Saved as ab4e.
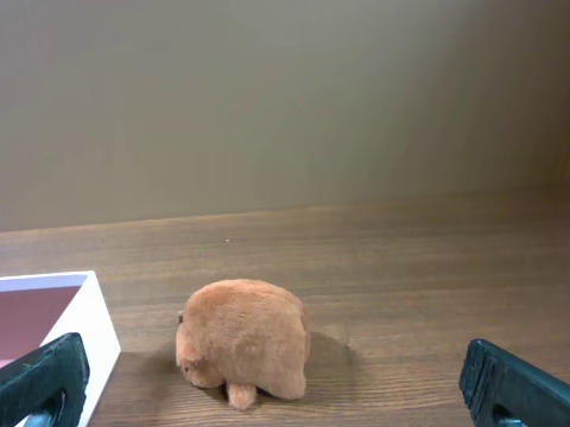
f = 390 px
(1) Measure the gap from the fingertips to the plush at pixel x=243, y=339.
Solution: 19.3 cm
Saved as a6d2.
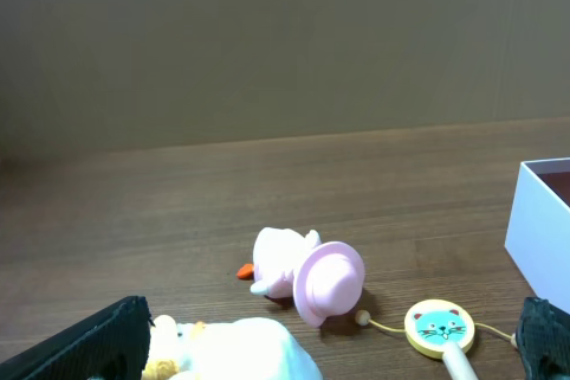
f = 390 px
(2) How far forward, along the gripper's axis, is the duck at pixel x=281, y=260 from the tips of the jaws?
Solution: 18.2 cm
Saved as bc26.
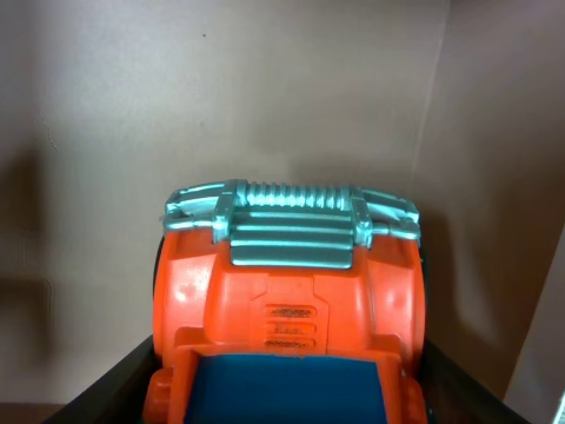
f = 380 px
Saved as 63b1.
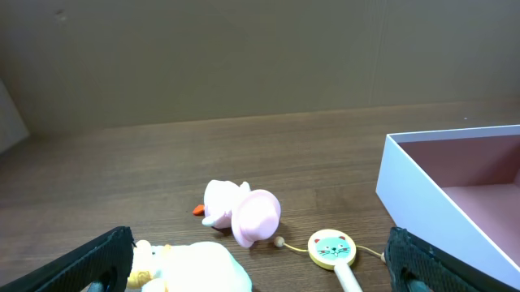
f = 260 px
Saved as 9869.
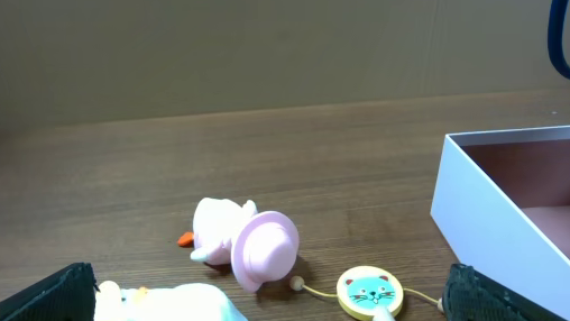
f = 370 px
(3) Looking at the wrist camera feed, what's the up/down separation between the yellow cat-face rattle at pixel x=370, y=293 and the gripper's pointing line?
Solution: Down 14.9 cm
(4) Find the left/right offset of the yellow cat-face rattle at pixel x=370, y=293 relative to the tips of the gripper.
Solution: Right 7.7 cm
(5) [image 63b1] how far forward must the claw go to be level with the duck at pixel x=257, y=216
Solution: 14.5 cm
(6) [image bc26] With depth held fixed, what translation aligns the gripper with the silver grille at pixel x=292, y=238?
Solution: Left 0.1 cm; up 3.5 cm
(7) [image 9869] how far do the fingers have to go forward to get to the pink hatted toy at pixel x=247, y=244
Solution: 14.9 cm
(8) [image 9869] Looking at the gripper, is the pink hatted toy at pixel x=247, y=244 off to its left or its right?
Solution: Left
